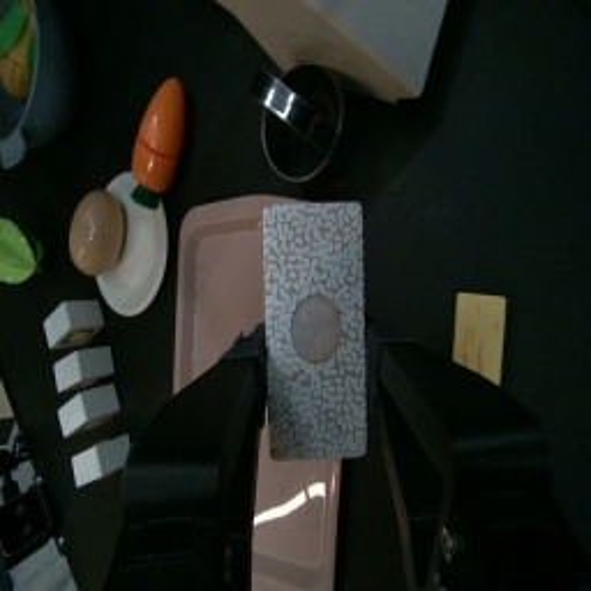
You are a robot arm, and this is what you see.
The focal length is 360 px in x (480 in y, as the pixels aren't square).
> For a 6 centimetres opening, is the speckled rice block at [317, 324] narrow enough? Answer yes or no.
yes
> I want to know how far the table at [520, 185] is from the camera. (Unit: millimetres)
214 millimetres
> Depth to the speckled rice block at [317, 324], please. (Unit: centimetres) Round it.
12 centimetres
